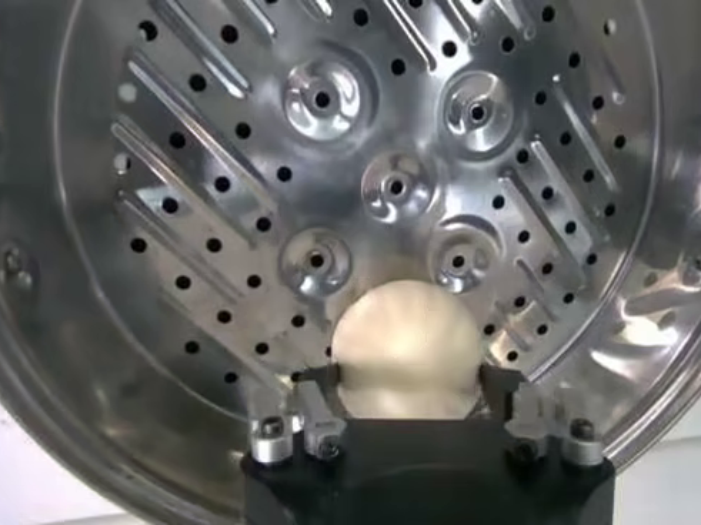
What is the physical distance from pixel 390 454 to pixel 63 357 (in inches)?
4.80

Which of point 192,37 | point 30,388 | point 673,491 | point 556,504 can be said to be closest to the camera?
point 556,504

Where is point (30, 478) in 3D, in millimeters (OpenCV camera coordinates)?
(-259, 176, 399)

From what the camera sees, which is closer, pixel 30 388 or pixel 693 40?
pixel 30 388

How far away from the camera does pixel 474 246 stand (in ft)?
0.751

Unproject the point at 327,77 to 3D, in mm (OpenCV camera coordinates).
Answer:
(-9, -78, 198)

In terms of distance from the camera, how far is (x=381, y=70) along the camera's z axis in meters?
0.200

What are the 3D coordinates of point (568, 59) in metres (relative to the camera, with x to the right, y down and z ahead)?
(0.102, -0.095, 0.209)

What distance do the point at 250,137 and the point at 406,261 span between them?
9.1 centimetres

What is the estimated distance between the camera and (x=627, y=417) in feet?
0.648

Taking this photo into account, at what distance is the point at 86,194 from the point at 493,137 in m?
0.175

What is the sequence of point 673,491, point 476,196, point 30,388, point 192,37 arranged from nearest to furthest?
point 30,388 < point 192,37 < point 476,196 < point 673,491

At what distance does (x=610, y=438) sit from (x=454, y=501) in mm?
115

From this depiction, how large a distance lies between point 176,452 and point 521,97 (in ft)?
0.699

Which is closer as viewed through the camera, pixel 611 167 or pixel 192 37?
pixel 192 37

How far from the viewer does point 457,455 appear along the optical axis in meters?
0.142

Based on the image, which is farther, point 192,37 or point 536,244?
point 536,244

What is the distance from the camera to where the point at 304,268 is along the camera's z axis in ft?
0.729

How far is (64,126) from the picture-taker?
181mm

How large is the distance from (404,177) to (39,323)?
0.502ft

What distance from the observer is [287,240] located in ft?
0.712

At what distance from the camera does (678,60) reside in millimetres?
198

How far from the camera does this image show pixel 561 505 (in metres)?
0.121
